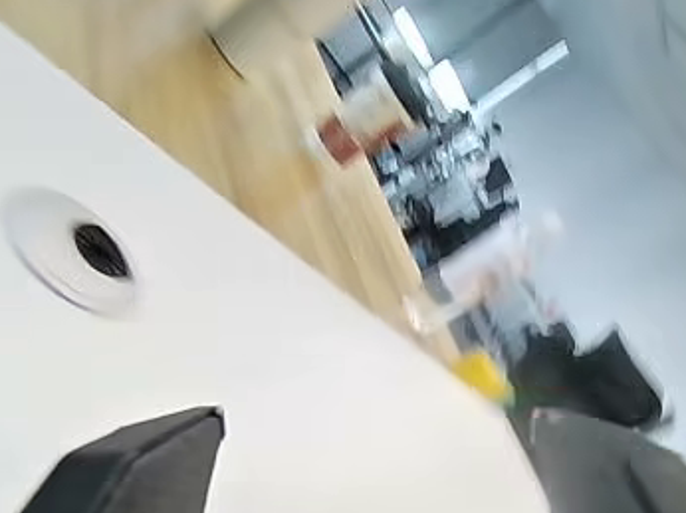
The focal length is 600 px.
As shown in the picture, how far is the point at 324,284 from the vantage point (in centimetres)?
51.4

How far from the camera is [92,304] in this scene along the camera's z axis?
256mm

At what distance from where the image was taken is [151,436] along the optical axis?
7.8 cm

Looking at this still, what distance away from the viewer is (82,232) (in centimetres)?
28.0

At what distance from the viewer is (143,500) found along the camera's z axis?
70 millimetres
